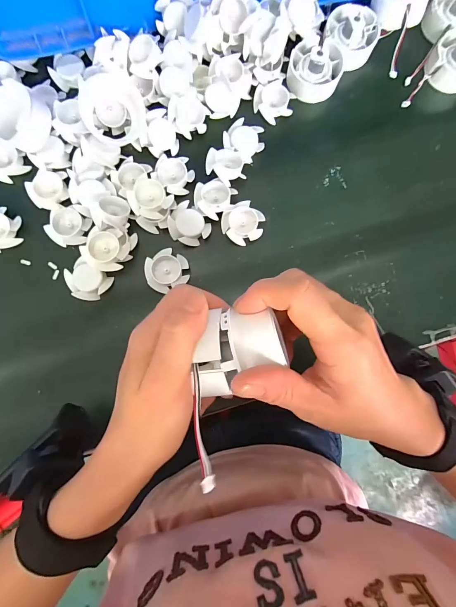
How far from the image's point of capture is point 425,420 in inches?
7.91

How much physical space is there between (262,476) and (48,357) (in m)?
0.276

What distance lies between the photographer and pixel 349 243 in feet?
1.027

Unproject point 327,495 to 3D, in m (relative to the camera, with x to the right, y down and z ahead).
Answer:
(0.118, 0.227, 0.368)

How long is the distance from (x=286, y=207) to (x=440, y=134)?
0.193 metres

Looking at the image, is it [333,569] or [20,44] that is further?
[20,44]

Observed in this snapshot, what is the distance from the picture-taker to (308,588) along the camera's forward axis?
0.183m

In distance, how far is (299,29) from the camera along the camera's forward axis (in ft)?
1.009

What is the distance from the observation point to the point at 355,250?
31.1 centimetres

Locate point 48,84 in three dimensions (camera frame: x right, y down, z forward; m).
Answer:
(-0.180, -0.220, 0.311)

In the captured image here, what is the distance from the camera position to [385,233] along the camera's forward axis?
1.047 ft

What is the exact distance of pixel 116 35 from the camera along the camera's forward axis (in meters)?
0.291

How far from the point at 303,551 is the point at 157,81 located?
41.3 centimetres

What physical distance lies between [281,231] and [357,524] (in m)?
0.249

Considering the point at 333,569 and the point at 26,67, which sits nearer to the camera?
the point at 333,569

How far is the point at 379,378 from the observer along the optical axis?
17.5cm

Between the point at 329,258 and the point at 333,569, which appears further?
the point at 329,258

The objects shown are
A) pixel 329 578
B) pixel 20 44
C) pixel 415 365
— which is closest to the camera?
pixel 329 578

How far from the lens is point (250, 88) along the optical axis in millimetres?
325

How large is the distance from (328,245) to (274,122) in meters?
0.142

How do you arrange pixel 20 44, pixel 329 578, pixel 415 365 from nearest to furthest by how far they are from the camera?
pixel 329 578
pixel 415 365
pixel 20 44

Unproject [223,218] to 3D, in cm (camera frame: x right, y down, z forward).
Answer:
(-0.4, -8.4, 30.5)

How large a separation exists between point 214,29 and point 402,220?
26.4 cm
